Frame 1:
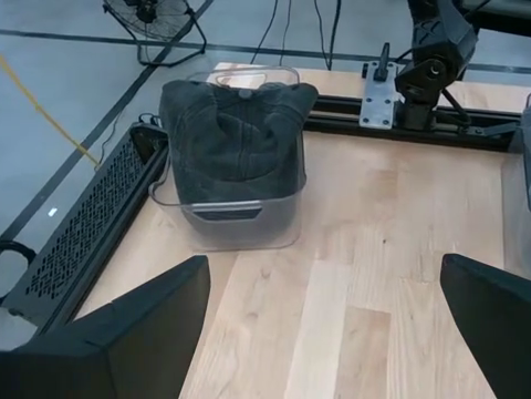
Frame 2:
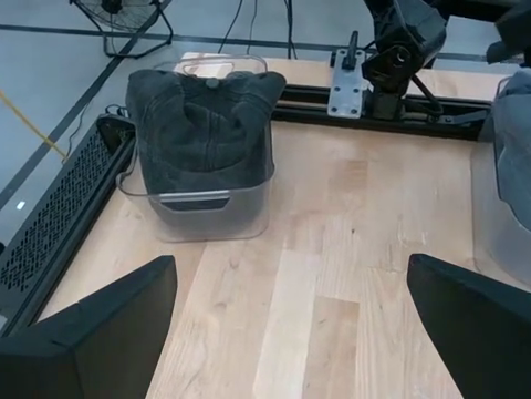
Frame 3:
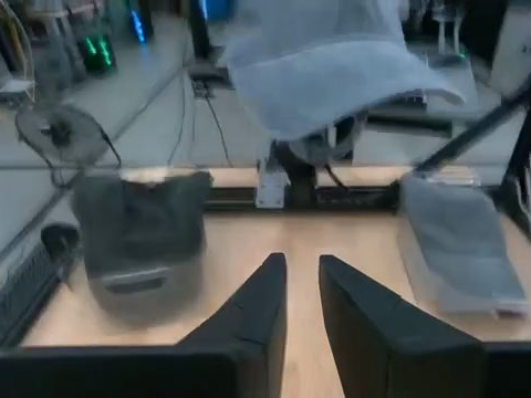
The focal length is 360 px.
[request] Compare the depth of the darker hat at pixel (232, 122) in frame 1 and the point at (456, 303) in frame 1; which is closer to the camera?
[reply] the point at (456, 303) in frame 1
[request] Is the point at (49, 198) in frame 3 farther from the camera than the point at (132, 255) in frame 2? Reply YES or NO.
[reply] YES
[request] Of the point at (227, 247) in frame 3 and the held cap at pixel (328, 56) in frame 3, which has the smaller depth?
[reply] the held cap at pixel (328, 56) in frame 3
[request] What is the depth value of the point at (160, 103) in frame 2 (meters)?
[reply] ~0.399m
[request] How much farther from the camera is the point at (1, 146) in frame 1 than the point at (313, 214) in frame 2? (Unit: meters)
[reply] 1.646m
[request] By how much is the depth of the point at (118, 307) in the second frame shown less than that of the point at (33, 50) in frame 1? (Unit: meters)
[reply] 2.791m
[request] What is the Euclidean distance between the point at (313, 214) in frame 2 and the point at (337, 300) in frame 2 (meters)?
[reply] ~0.119m
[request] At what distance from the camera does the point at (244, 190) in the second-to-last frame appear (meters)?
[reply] ~0.367m
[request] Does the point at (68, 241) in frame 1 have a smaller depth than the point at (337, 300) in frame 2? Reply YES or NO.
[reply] NO
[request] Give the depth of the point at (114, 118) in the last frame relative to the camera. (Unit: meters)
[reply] ~3.458m
